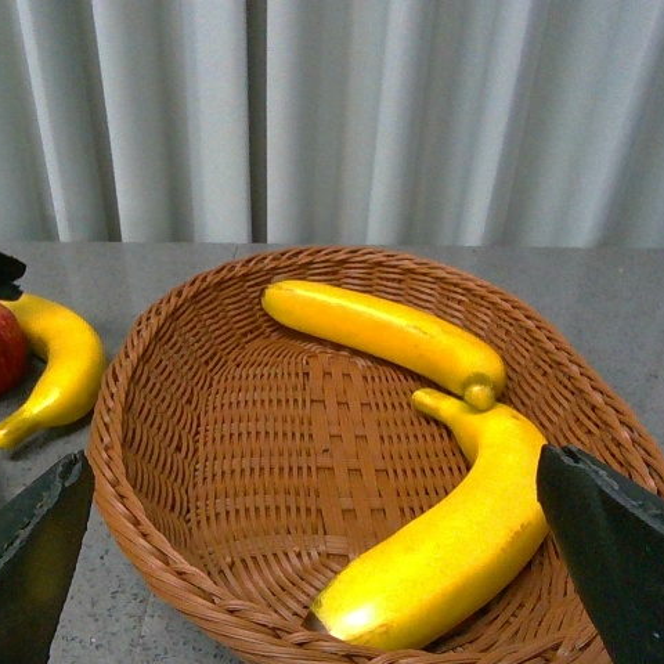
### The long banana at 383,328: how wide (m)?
0.039

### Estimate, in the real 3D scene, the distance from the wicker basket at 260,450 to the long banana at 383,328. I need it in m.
0.121

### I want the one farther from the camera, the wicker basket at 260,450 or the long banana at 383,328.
long banana

